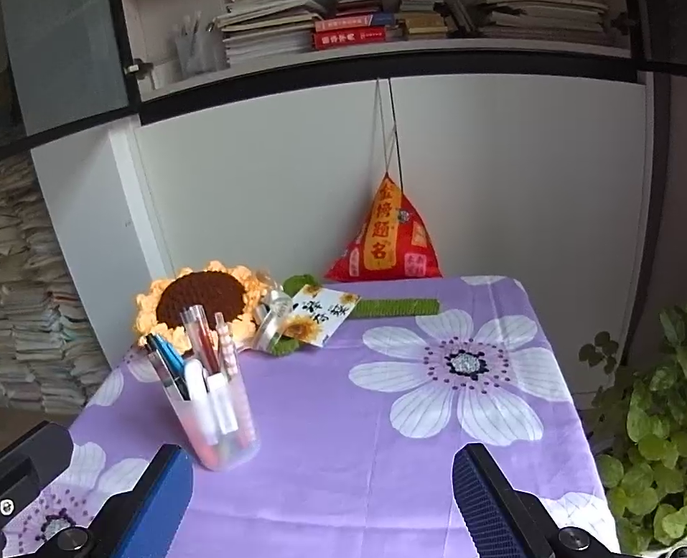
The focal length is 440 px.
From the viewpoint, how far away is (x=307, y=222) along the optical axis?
34.47 inches

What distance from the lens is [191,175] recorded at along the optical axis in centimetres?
84.8

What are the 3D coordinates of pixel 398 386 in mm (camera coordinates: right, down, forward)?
(60, 115, 469)

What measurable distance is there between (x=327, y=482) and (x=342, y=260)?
47.6cm

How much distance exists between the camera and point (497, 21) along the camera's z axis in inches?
30.35

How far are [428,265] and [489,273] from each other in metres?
0.245

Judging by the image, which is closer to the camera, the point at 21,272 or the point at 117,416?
the point at 117,416

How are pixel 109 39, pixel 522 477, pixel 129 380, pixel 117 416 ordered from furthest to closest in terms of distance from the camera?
pixel 109 39 > pixel 129 380 > pixel 117 416 > pixel 522 477

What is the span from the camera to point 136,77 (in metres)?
0.770

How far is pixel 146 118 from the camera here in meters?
0.820

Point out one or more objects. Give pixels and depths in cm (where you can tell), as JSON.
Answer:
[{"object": "small sunflower card", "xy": [320, 313], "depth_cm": 57.4}, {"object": "red triangular cushion", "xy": [386, 243], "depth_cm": 72.9}, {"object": "purple flowered tablecloth", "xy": [343, 523], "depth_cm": 31.8}, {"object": "translucent white pen cup", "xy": [217, 420], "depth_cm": 35.9}, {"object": "crocheted sunflower", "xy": [203, 298]}]

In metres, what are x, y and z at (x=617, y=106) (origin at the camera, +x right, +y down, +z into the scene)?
(0.531, -0.351, 0.697)

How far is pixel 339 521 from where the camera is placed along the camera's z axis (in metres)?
0.320

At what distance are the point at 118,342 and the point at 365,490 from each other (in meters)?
0.858

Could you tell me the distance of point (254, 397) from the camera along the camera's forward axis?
0.479 meters

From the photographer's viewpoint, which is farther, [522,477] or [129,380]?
[129,380]

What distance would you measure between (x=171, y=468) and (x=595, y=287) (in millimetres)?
980

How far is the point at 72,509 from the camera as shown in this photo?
13.30 inches
